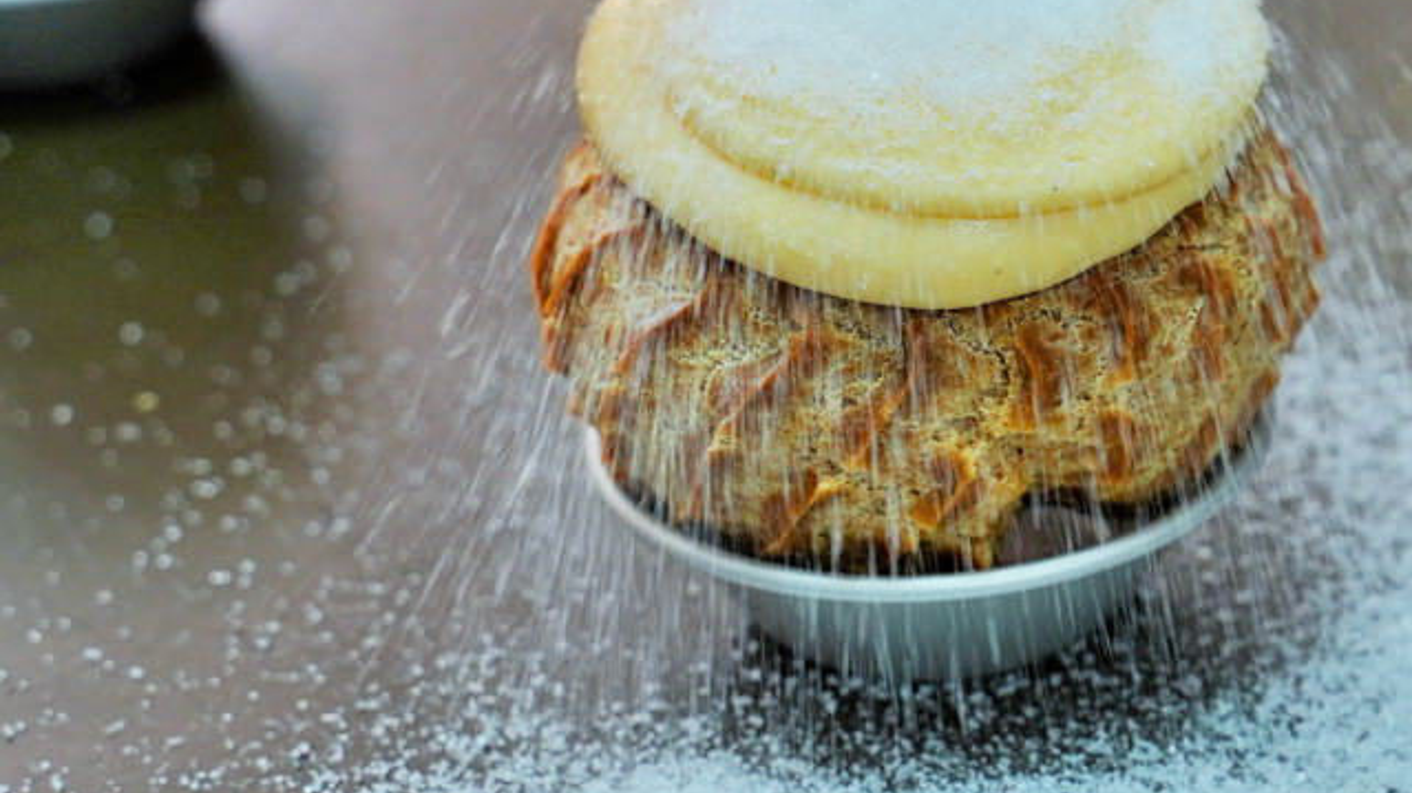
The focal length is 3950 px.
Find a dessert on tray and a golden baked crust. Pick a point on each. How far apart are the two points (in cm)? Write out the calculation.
Dessert on tray: at (924, 217), depth ≈ 39.4 cm
Golden baked crust: at (918, 385), depth ≈ 40.0 cm
Gap in the image plane ≈ 1.7 cm
Depth gap = 40.0 − 39.4 = 0.6 cm
Total distance = √(gap in the image plane² + depth gap²) = √(1.7² + 0.6²) = 1.8 cm
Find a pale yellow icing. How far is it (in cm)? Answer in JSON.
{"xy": [938, 78], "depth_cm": 39.9}
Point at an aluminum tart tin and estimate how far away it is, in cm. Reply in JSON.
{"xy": [940, 601], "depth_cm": 40.9}
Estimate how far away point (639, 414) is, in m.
0.408
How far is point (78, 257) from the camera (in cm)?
52.0
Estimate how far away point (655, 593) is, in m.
0.452
